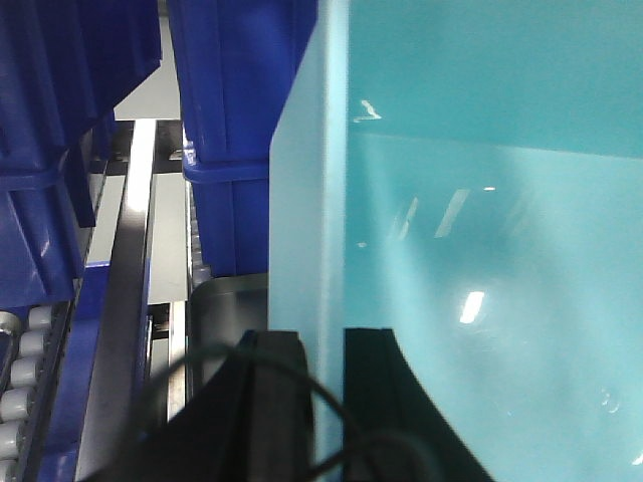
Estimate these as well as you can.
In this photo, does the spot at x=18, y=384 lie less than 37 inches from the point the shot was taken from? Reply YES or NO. YES.
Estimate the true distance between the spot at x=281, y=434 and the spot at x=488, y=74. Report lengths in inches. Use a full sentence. In the real scene, the spot at x=281, y=434 and the spot at x=488, y=74 are separated by 8.6 inches, point to point.
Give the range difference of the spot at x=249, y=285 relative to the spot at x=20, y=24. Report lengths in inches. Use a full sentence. The extra depth of the spot at x=249, y=285 over the spot at x=20, y=24 is 8.4 inches.
